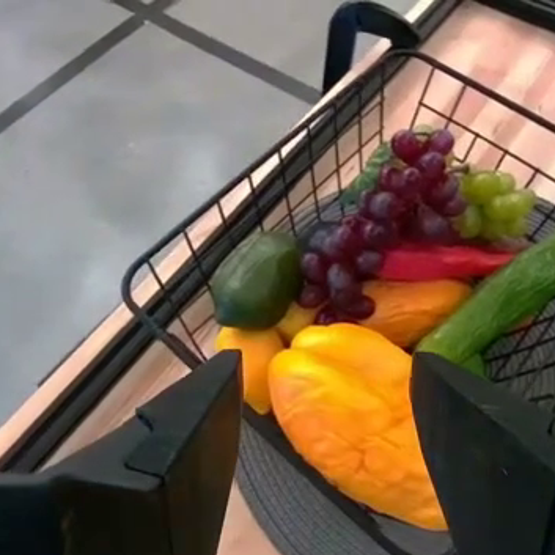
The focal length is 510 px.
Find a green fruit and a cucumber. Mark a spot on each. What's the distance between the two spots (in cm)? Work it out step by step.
Green fruit: at (257, 282), depth: about 33.4 cm
Cucumber: at (549, 266), depth: about 31.9 cm
Offset across the image: about 18.5 cm
Depth offset = 33.4 - 31.9 = 1.5 cm
Total distance = sqrt(offset across the image^2 + depth offset^2) = sqrt(18.5^2 + 1.5^2) = 18.6 cm
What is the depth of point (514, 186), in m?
0.356
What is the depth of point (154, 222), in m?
1.476
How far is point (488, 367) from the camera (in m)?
0.388
